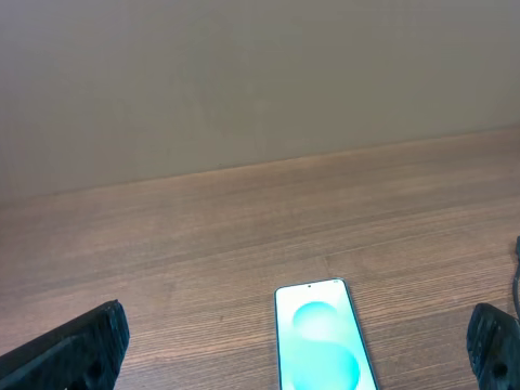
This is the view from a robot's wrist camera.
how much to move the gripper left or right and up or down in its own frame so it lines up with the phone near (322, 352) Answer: 1.6 cm to the right, then 16.0 cm down
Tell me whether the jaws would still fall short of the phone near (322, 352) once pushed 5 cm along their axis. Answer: yep
